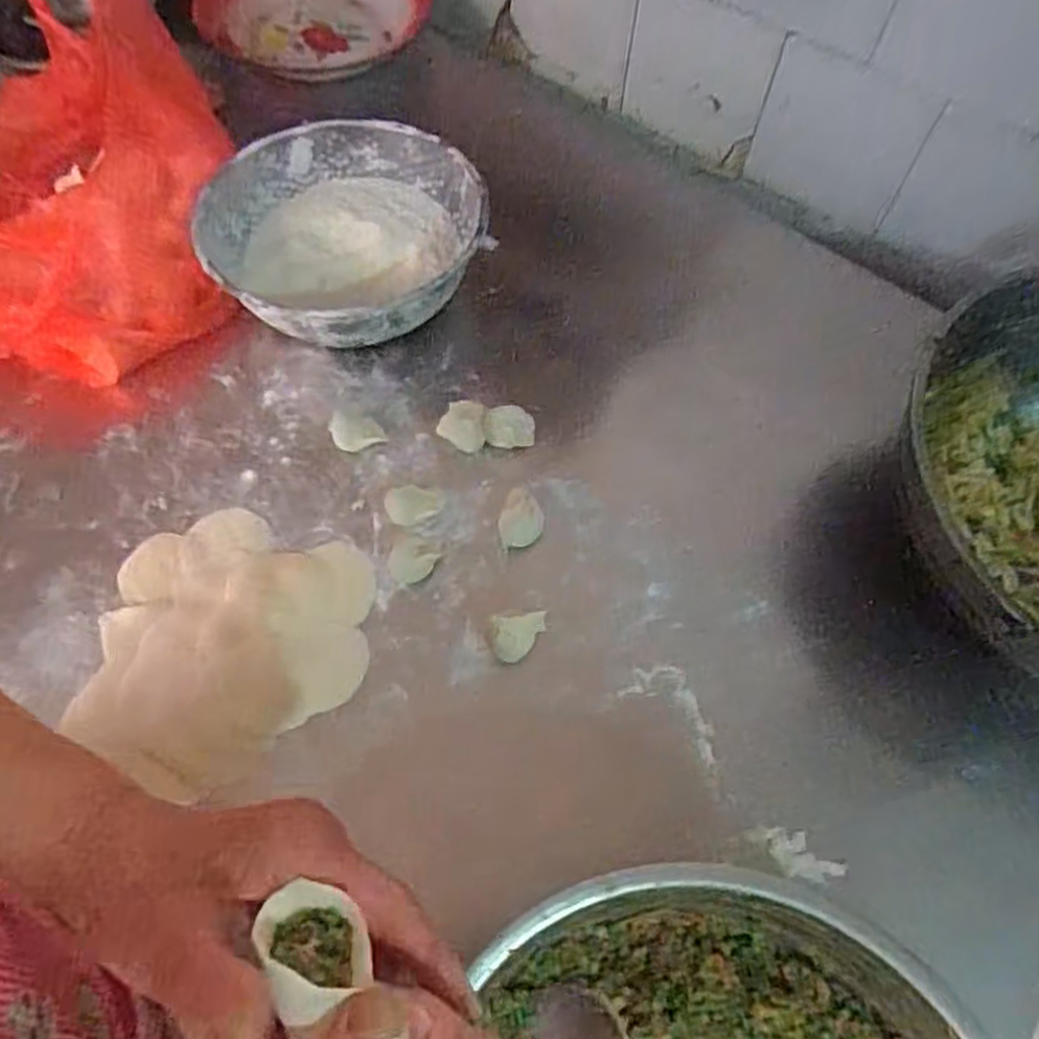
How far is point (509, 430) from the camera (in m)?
0.597
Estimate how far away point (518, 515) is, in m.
0.568
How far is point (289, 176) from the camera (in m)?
0.614
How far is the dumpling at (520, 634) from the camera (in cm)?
52.3
